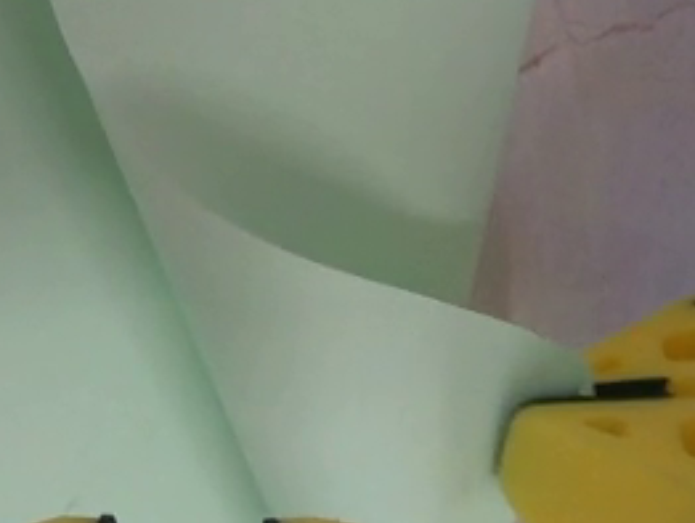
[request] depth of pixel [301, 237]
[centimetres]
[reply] 15.8 centimetres
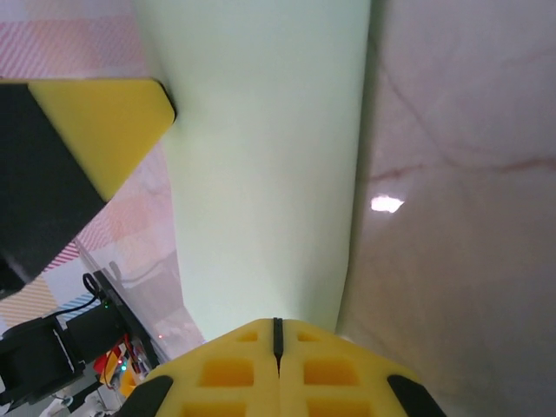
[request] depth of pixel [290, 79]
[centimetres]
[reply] 7.3 centimetres
